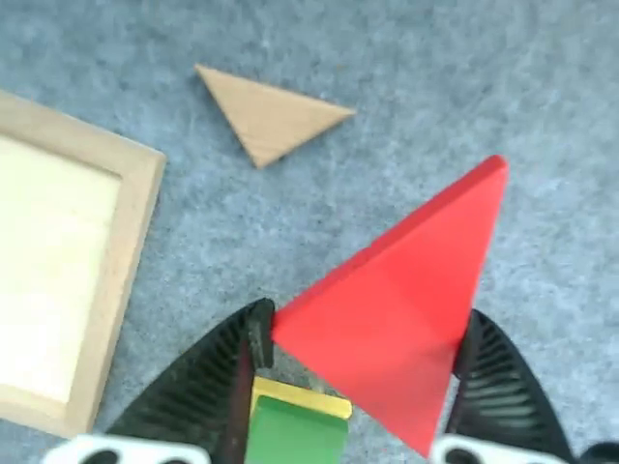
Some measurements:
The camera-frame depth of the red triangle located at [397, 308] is 4.2 in.
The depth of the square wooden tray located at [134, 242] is 5.6 in.
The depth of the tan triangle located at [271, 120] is 5.1 in.
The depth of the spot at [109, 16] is 5.1 in.
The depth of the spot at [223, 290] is 6.2 in.
